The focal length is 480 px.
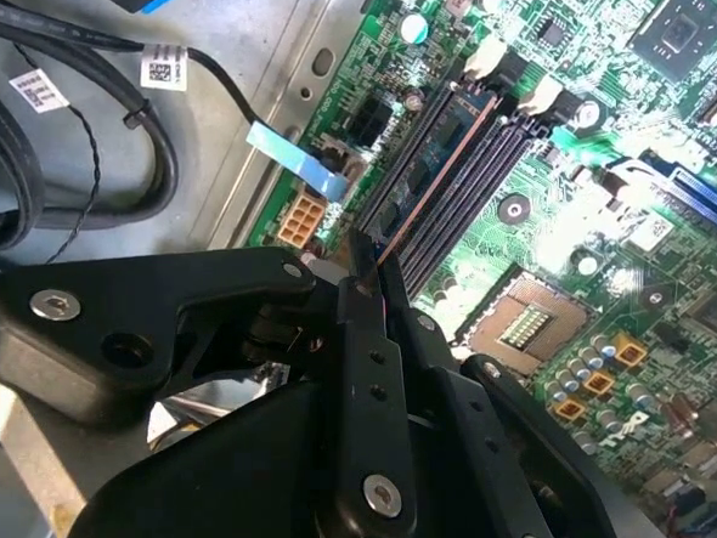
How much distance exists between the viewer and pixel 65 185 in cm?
18.2

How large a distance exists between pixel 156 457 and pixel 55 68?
151 mm

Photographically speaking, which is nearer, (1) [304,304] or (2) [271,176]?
(1) [304,304]

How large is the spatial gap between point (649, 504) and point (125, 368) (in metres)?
0.281

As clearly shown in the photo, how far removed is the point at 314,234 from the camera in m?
0.174

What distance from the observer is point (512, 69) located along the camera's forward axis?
0.137 meters

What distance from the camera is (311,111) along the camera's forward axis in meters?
0.166

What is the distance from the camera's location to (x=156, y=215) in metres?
0.190

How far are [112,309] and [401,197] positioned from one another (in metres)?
0.114

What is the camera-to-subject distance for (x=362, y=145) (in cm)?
15.5

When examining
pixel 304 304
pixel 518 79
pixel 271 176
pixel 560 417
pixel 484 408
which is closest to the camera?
pixel 484 408

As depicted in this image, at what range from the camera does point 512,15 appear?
14.7cm

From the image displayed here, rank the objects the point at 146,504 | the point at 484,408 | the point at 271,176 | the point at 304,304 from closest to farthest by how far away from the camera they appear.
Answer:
the point at 146,504
the point at 484,408
the point at 304,304
the point at 271,176

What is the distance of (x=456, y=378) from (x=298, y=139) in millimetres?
108

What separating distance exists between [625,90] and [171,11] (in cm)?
15.0

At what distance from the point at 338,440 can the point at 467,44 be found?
0.130 m

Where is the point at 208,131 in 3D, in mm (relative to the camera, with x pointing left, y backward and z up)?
(55, -175, 50)

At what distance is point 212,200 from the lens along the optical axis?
18.8 cm

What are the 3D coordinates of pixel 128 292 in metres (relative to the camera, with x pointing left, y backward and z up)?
(0.038, -0.078, -0.004)

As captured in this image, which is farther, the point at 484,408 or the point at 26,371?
the point at 484,408

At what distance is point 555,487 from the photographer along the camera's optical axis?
0.093m

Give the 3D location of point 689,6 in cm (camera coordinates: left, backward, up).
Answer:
(-10.0, -14.7, 7.9)

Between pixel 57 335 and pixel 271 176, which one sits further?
pixel 271 176
